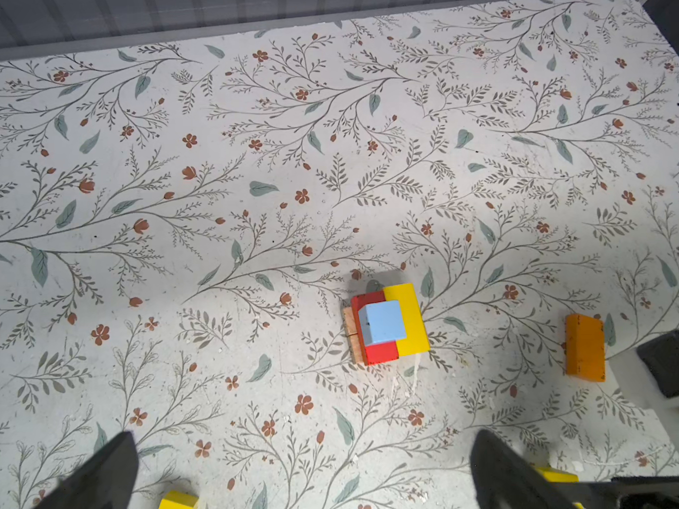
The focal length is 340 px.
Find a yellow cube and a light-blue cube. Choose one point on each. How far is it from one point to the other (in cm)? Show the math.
Yellow cube: pixel (178, 504), depth ~ 25.7 cm
Light-blue cube: pixel (381, 317), depth ~ 28.1 cm
Gap across the image ~ 20.6 cm
Depth gap = 28.1 - 25.7 = 2.4 cm
Total distance = sqrt(gap across the image**2 + depth gap**2) = sqrt(20.6**2 + 2.4**2) = 20.7 cm
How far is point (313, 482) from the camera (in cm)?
29.0
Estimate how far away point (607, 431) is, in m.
0.323
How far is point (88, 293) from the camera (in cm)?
32.5
